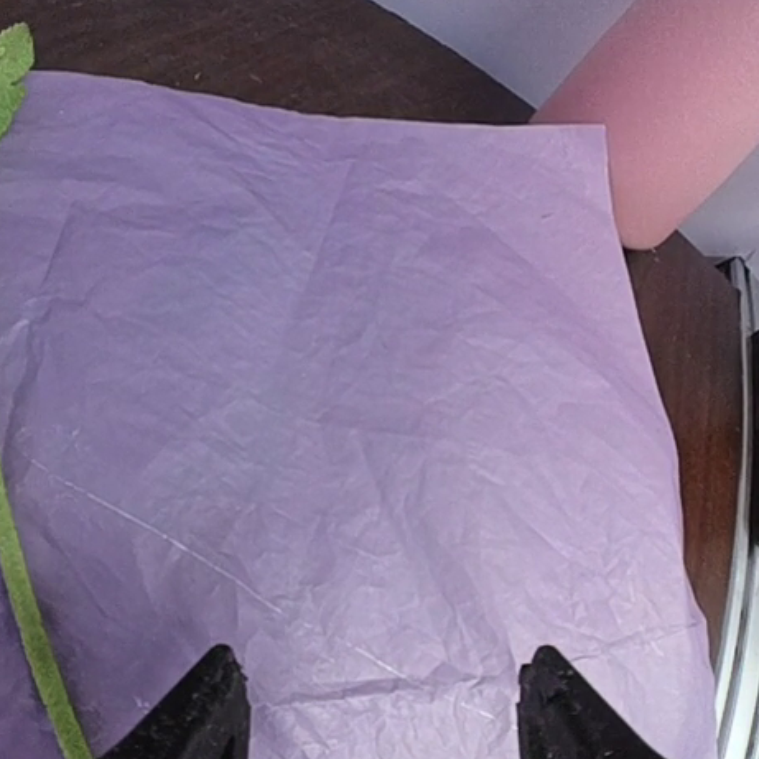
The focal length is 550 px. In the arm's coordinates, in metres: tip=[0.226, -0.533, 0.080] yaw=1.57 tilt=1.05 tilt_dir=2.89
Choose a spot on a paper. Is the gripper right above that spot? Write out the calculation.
Paper: pixel (328, 414)
Where the gripper would land: (297, 683)
Gap right in the picture ≈ 0.005 m
Gap up in the picture ≈ 0.088 m
Picture right, in the arm's axes = (cos(yaw), sin(yaw)) = (cos(1.57), sin(1.57)) = (0.001, 1.000)
Picture up, in the arm's axes = (-sin(yaw), cos(yaw)) = (-1.000, 0.001)
Move = gap right × picture right + gap up × picture up = 0.005 × (0.001, 1.000) + 0.088 × (-1.000, 0.001) = (-0.088, 0.005) m
Goal = tip + move = (0.226, -0.533) + (-0.088, 0.005) = (0.138, -0.528) m
Length of the move = √((-0.088)² + 0.005²) = 0.088 m
Lined up (within 0.02 m)? 0.088 ≥ 0.02, so no
